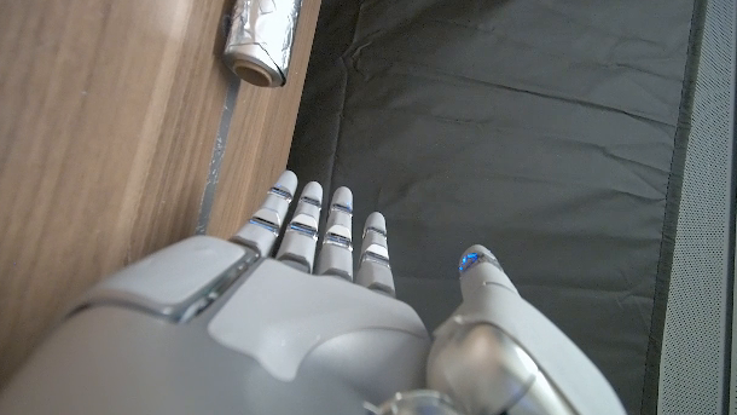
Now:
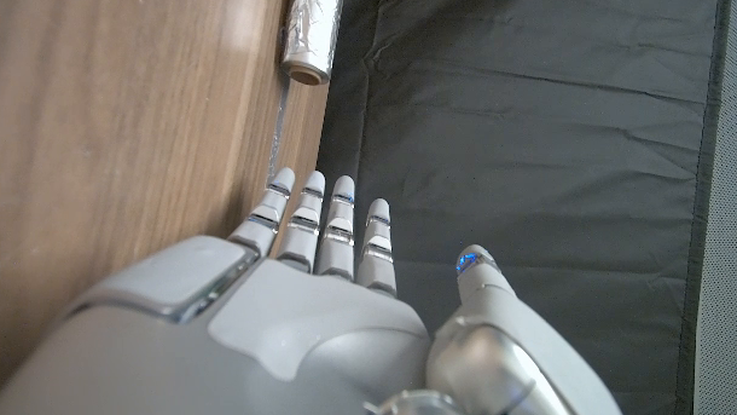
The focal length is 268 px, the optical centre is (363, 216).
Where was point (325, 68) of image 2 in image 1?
[276, 65]
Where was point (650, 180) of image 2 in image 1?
[624, 199]
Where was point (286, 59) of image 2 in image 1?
[228, 52]
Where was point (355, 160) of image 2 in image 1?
[329, 164]
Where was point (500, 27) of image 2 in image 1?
[484, 35]
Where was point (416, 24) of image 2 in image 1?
[398, 26]
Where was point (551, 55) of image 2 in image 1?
[533, 67]
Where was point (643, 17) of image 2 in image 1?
[623, 36]
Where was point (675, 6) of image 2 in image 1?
[654, 28]
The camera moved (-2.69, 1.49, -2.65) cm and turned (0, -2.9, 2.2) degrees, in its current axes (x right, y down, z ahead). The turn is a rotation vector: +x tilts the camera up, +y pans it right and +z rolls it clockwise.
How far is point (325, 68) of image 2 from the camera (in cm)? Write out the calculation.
Same point in image 1: (276, 65)
Lens distortion: small, but non-square pixels can throw off triangulation
Depth by eye ≈ 23.1 cm
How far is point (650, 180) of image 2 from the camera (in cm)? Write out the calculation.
Same point in image 1: (624, 199)
Lens distortion: small
Corrected for the turn = (624, 199) rotated by (0, 2.9, -2.2) degrees = (651, 187)
Shift in y = 187 - 180 = 7 px, too small to triangulate
Depth by eye ≈ 57.8 cm
